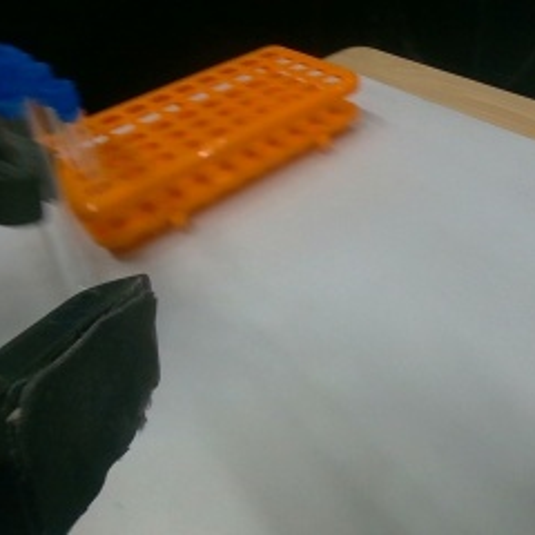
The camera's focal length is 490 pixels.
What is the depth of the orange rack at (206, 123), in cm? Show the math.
Actual size ≈ 23.4 cm
Edges: (67, 201), (354, 78)
Apparent size = √((354 − 67)² + (201 − 78)²) = 312 px
Depth = focal length × actual size ÷ apparent size = 490 × 23.4 ÷ 312 = 36.8 cm
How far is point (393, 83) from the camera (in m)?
0.537
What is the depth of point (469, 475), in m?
0.210
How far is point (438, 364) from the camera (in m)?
0.252
